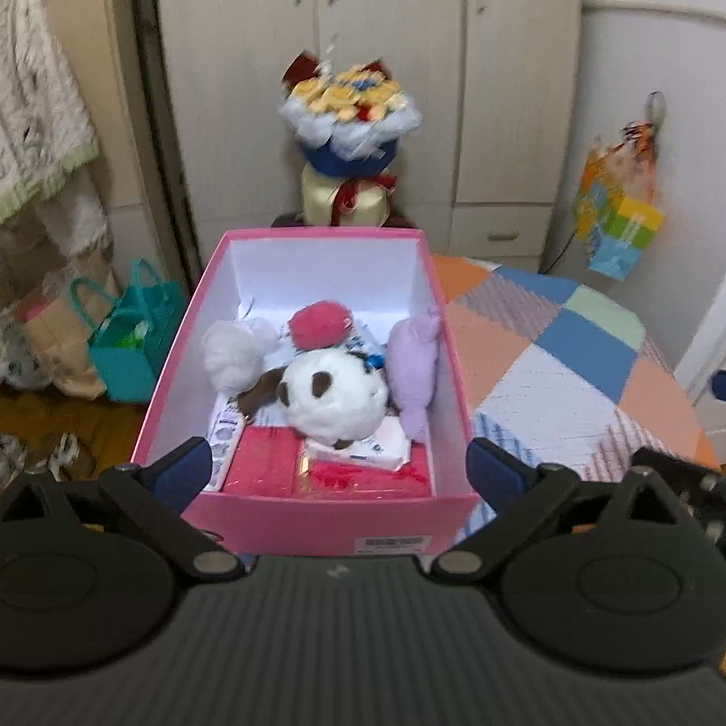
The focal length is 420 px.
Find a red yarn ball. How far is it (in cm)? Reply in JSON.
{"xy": [323, 324], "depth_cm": 36.2}
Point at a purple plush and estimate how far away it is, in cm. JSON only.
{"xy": [412, 349], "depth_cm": 32.6}
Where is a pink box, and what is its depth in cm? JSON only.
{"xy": [270, 273], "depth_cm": 45.5}
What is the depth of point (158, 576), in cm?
5.3
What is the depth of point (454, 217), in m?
1.130
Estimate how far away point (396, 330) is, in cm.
35.2
